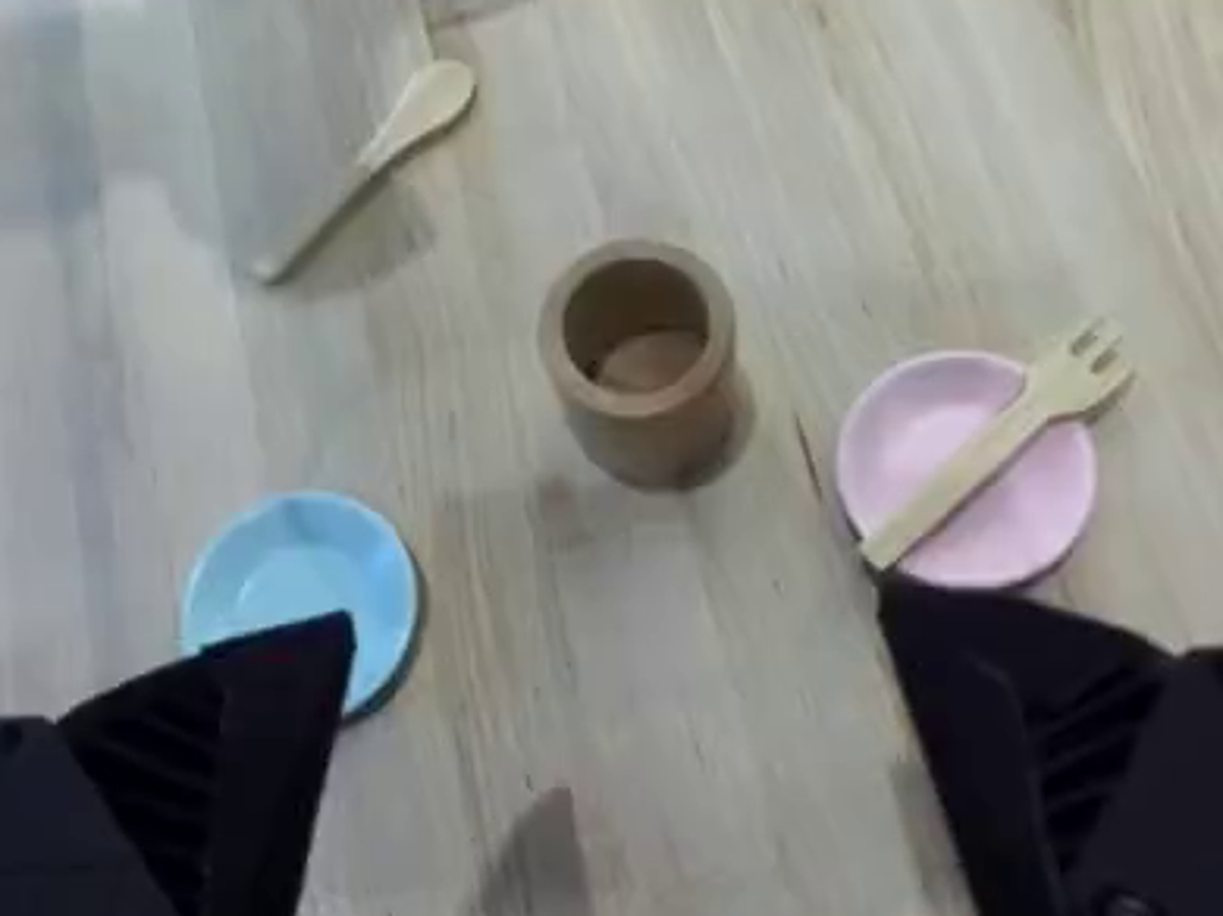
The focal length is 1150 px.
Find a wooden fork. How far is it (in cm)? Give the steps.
Pixel: (1080, 378)
Edge pixels: (882, 524), (1122, 346)
Size in pixels = √((1122 - 882)² + (524 - 346)²) = 299 px
True size ≈ 9.7 cm
Depth = focal length · true size / size in pixels = 1150 · 9.7 / 299 = 37.3 cm
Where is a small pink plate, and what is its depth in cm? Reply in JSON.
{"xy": [942, 393], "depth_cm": 37.5}
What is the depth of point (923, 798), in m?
0.34
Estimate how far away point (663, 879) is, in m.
0.35
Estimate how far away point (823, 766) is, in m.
0.35
